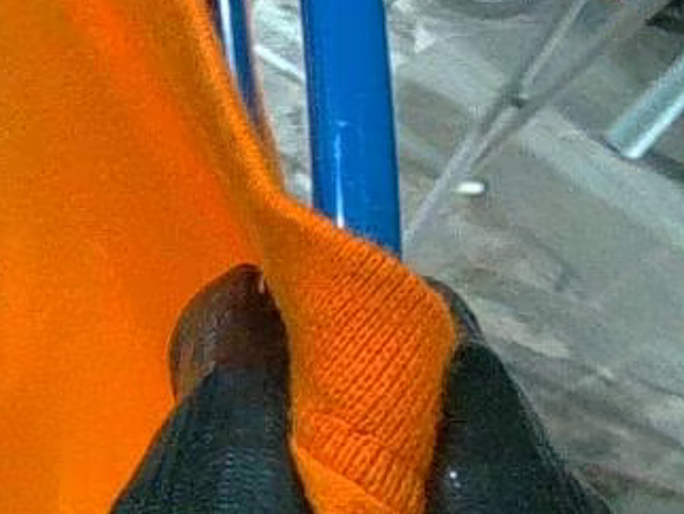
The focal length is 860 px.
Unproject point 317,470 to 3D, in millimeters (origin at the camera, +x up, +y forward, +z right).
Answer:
(-15, 62, -2)

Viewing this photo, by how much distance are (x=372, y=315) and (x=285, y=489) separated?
0.015m

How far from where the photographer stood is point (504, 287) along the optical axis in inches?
54.97

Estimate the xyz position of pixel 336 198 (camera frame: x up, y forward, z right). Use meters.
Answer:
(0.005, 0.078, -0.001)

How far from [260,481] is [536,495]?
1.9 cm

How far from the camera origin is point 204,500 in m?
0.058

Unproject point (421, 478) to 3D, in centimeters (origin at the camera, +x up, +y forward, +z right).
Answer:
(-1.6, 6.4, 0.6)

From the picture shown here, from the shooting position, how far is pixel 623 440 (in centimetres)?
132.1

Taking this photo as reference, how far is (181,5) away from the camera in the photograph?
0.096 meters

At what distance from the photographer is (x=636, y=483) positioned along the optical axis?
1.282 metres

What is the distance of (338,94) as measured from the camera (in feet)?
0.278

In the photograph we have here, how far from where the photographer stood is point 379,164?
0.269 feet

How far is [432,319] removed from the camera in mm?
69

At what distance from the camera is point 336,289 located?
67 mm
